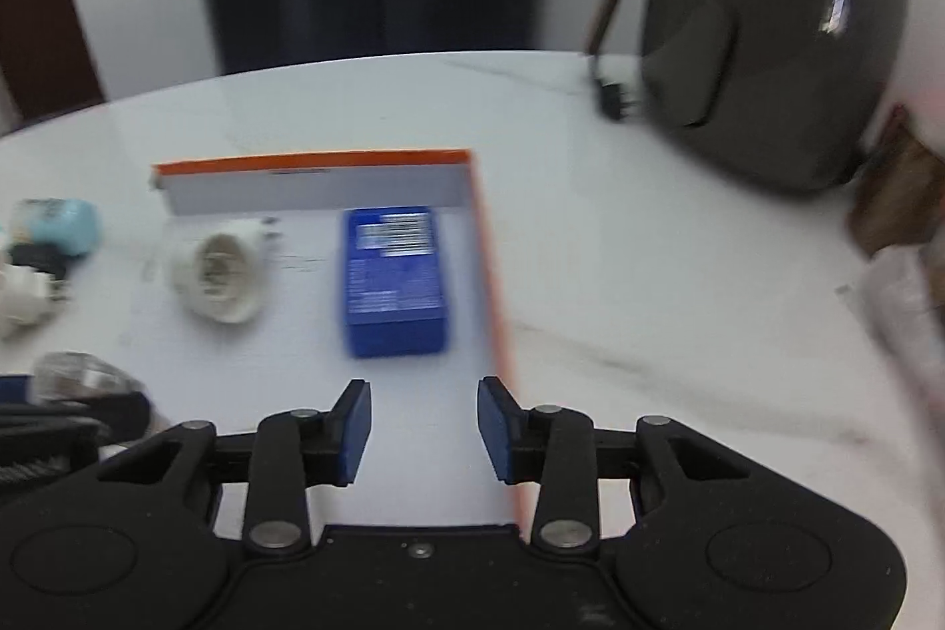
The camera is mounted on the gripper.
<question>What's the blue carton's width?
A) 0.029 metres
B) 0.053 metres</question>
<answer>B</answer>
<question>What's nearer the camera in this picture, the orange-rimmed white box or the dark air fryer at <774, 22>?
A) the dark air fryer
B) the orange-rimmed white box</question>
<answer>B</answer>
